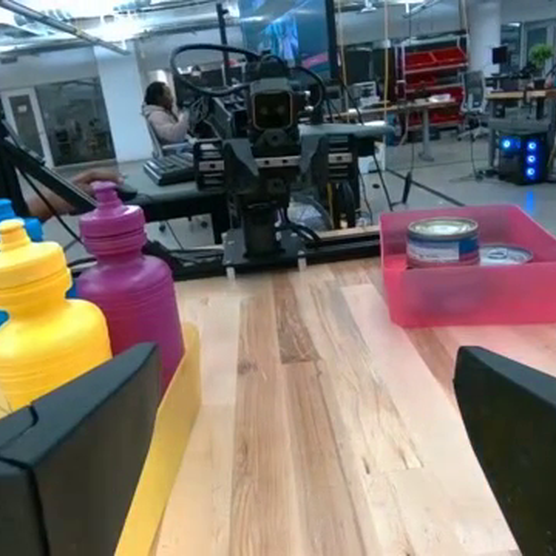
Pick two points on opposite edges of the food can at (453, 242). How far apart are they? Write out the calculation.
Actual span: about 7.5 cm
Edges: (408, 242), (478, 242)
Apparent span = 478 - 408 = 70 px
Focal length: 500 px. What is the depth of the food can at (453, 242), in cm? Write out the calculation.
Depth = focal length * actual span / apparent span = 500 * 7.5 / 70 = 53.6 cm
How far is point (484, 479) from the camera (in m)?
0.319
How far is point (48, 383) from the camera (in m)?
0.278
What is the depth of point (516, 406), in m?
0.084
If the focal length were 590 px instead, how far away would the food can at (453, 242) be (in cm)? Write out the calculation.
Depth = focal length * actual span / apparent span = 590 * 7.5 / 70 = 63.2 cm
